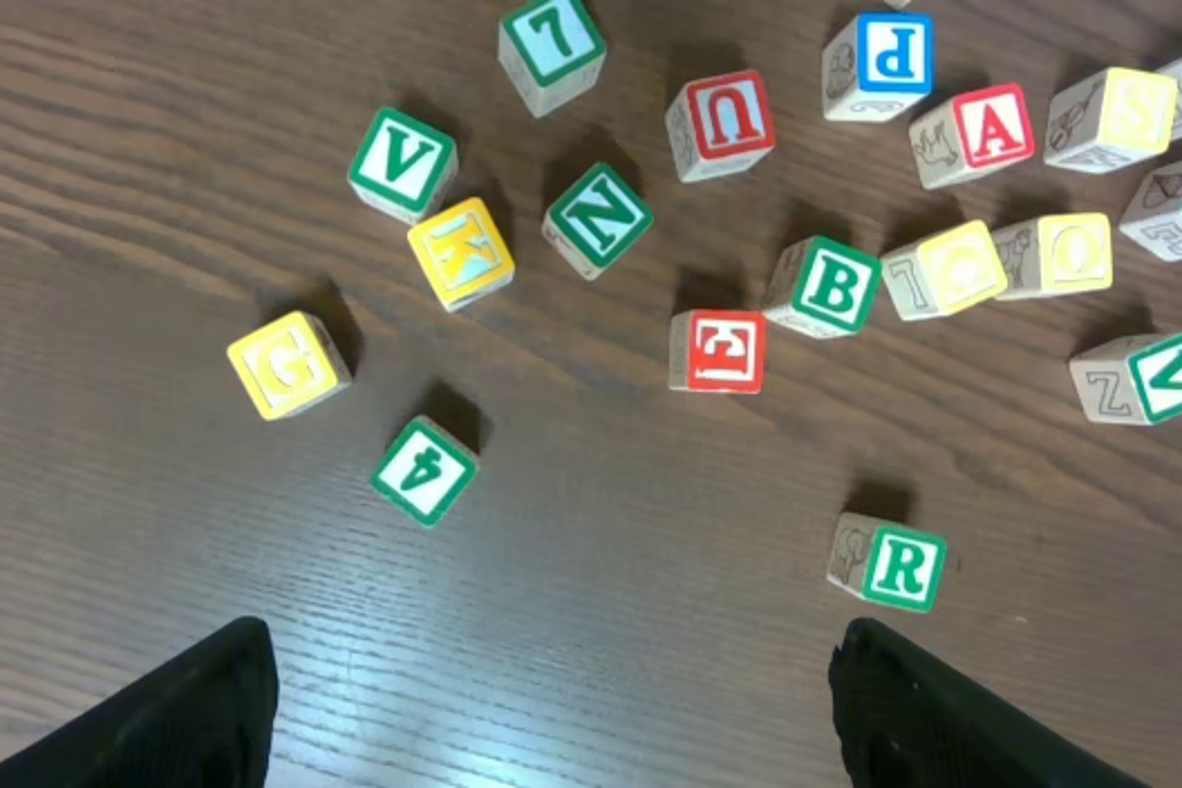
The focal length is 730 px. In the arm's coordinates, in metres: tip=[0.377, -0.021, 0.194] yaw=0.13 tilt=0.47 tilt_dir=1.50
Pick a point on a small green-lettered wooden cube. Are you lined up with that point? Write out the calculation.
Small green-lettered wooden cube: at (426, 471)
Where the gripper would land: (494, 486)
Error right in the image: about -0.026 m
Error up in the image: about 0.009 m
Image right, in the arm's axes = (cos(yaw), sin(yaw)) = (cos(0.13), sin(0.13)) = (0.992, 0.130)
Image up, in the arm's axes = (-sin(yaw), cos(yaw)) = (-0.130, 0.992)
Move = error right * image right + error up * image up = -0.026 * (0.992, 0.130) + 0.009 * (-0.130, 0.992) = (-0.027, 0.006) m
New position = tip + move = (0.377, -0.021) + (-0.027, 0.006) = (0.350, -0.015) m
Length of the move = sqrt((-0.027)^2 + 0.006^2) = 0.028 m
Lined up (within 0.02 m)? 0.028 >= 0.02, so no
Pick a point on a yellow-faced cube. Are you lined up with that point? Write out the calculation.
Yellow-faced cube: at (457, 242)
Where the gripper would land: (494, 486)
Error right in the image: about -0.015 m
Error up in the image: about 0.092 m
Image right, in the arm's axes = (cos(yaw), sin(yaw)) = (cos(0.13), sin(0.13)) = (0.992, 0.130)
Image up, in the arm's axes = (-sin(yaw), cos(yaw)) = (-0.130, 0.992)
Move = error right * image right + error up * image up = -0.015 * (0.992, 0.130) + 0.092 * (-0.130, 0.992) = (-0.027, 0.089) m
New position = tip + move = (0.377, -0.021) + (-0.027, 0.089) = (0.350, 0.068) m
Length of the move = sqrt((-0.027)^2 + 0.089^2) = 0.093 m
Lined up (within 0.02 m)? 0.093 >= 0.02, so no
